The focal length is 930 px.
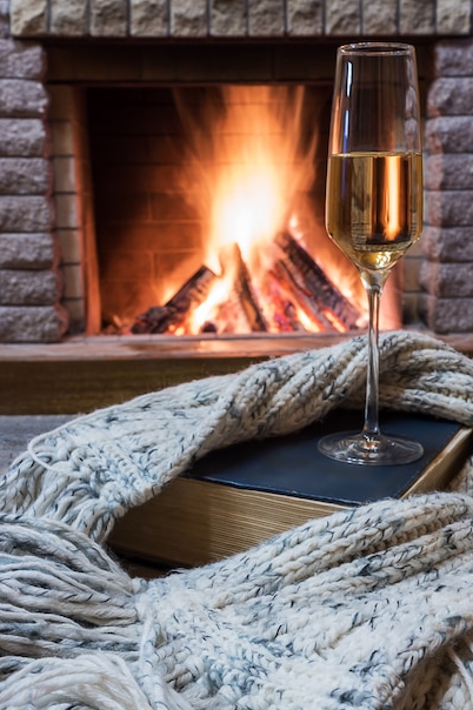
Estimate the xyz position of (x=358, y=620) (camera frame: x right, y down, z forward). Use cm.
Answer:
(7, 15, 52)

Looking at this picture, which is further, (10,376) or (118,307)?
(118,307)

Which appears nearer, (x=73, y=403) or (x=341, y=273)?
(x=73, y=403)

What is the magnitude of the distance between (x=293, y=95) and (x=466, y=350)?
0.80 m

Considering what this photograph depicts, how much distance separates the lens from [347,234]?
0.74 meters

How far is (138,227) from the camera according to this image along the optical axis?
2425mm

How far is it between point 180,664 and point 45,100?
69.3 inches

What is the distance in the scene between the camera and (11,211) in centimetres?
210

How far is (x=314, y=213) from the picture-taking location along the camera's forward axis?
95.6 inches

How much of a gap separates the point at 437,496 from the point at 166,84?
68.0 inches

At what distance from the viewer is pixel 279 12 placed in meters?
1.99

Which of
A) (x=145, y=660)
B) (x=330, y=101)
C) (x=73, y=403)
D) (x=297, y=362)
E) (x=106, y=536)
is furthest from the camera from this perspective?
(x=330, y=101)

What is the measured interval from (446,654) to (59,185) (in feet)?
6.02

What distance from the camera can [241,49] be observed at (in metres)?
2.11

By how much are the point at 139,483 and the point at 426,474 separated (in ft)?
0.69

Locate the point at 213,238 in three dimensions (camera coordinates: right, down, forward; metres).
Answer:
(-0.06, -0.31, 2.42)

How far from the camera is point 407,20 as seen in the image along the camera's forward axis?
201 cm

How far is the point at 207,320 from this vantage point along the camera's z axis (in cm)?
235

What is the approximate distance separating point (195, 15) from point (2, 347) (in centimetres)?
85

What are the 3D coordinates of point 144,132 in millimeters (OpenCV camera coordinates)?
(-237, -573, 2380)

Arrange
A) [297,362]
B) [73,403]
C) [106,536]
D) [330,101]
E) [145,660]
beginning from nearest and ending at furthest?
[145,660]
[106,536]
[297,362]
[73,403]
[330,101]

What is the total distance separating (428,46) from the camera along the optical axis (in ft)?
6.93

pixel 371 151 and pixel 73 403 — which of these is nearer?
pixel 371 151
